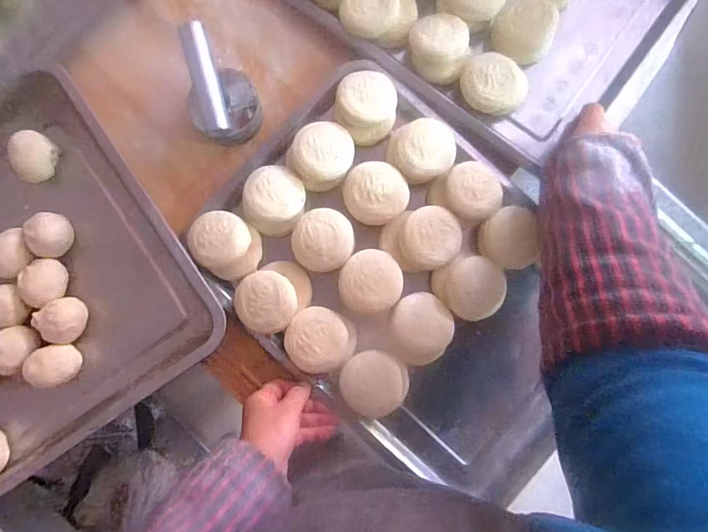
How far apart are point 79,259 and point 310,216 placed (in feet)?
0.935

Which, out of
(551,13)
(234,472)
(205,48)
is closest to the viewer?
(234,472)

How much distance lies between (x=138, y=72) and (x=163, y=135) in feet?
0.293

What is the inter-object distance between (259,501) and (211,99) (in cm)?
37.6

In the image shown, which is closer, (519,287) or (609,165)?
(609,165)

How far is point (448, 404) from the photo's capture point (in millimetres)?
529

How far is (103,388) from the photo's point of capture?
51.6 centimetres

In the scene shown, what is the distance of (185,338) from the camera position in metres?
0.518

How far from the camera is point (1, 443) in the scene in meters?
0.487

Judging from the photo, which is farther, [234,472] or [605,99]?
[605,99]

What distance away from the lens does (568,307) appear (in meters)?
0.366

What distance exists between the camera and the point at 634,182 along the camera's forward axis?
422mm

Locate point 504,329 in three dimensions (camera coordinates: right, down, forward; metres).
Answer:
(0.181, 0.076, 0.536)

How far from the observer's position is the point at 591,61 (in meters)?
0.538

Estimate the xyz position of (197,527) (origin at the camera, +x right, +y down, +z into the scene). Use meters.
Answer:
(-0.125, 0.209, 0.358)

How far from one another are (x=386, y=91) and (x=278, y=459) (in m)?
0.409

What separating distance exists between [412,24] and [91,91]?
15.36 inches

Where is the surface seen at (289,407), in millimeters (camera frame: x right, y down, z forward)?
(-66, 145, 459)

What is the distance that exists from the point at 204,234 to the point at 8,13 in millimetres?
392

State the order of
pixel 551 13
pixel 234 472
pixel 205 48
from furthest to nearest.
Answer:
pixel 551 13 > pixel 205 48 > pixel 234 472

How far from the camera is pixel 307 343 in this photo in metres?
0.488

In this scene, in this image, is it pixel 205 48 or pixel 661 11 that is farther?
pixel 661 11

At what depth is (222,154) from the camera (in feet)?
1.739
